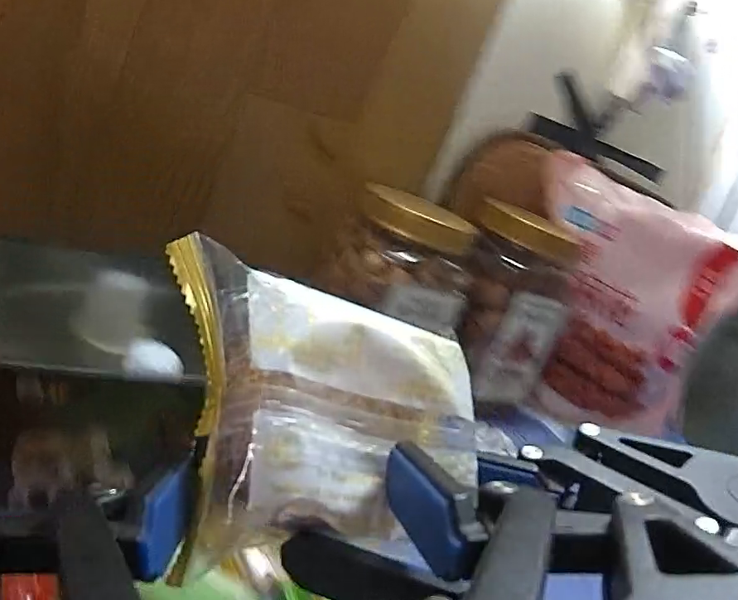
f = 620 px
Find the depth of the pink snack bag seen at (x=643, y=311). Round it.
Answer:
roughly 0.53 m
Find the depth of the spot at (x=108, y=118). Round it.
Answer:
roughly 0.38 m
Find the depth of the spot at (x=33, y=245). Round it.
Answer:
roughly 0.31 m
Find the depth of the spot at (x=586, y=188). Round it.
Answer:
roughly 0.53 m
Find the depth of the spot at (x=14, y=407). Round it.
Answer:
roughly 0.22 m
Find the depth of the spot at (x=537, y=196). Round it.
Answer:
roughly 0.55 m
